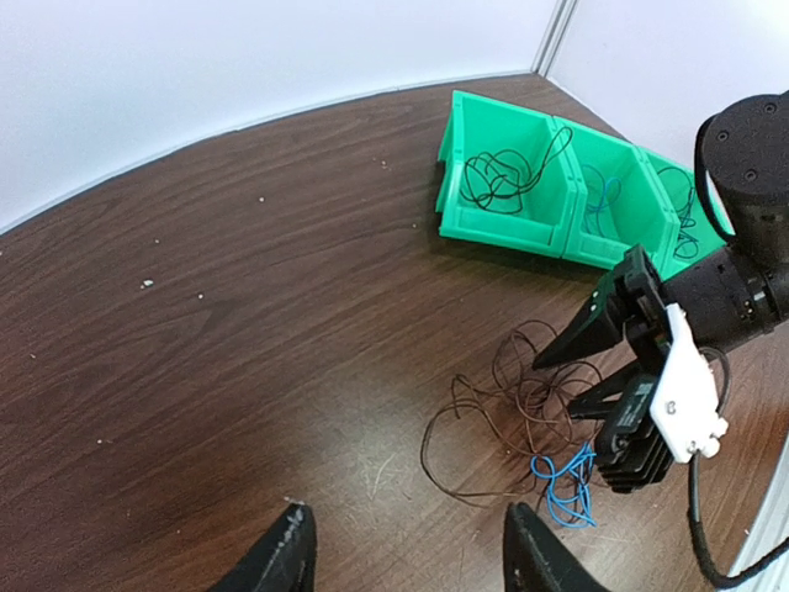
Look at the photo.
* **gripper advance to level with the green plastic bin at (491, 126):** 425 mm.
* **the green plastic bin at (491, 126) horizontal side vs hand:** Right.
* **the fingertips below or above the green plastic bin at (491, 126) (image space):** Below.
